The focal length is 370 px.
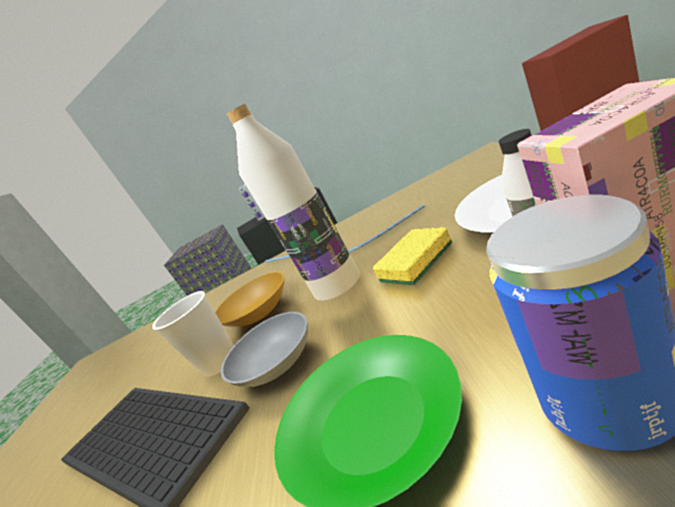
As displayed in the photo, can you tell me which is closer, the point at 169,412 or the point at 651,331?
the point at 651,331

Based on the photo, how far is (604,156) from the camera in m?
0.23

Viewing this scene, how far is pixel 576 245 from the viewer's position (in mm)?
190

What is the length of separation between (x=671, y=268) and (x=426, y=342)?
0.643ft

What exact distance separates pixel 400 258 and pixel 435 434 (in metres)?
0.28

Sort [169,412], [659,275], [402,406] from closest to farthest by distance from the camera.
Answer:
[659,275] → [402,406] → [169,412]

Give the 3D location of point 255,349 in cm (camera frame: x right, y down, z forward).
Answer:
(-12.0, 14.0, 54.1)

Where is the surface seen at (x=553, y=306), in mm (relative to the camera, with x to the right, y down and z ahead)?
(112, 28, 192)

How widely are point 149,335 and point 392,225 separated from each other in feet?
2.05

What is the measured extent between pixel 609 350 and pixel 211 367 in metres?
0.50

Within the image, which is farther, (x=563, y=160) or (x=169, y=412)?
(x=169, y=412)

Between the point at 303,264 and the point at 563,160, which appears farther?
the point at 303,264

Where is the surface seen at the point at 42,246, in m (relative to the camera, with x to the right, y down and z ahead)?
(-1.865, -0.043, 2.339)

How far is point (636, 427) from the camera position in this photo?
0.21m

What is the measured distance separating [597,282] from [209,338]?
49.0 centimetres

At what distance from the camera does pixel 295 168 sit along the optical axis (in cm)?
53.2

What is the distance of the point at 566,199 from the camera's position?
0.23m

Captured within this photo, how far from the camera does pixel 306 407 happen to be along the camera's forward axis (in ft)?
1.24

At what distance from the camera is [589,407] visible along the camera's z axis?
217 mm

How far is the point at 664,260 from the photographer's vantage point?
26.2 cm

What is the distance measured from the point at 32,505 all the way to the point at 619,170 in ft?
2.45

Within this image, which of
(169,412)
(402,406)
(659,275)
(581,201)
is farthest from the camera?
(169,412)

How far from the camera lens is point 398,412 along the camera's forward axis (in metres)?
0.33
